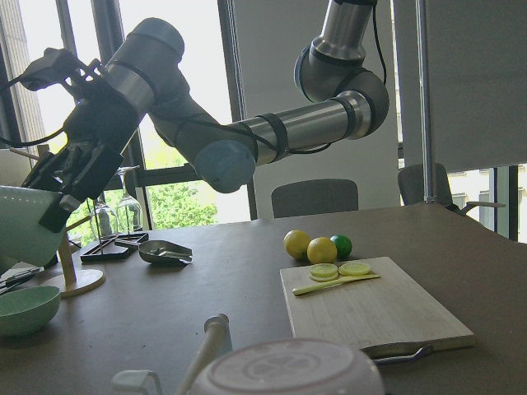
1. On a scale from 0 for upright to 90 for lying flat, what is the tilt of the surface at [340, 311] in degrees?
89
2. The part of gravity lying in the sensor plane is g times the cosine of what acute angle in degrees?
10
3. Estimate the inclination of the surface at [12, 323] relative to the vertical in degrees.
17
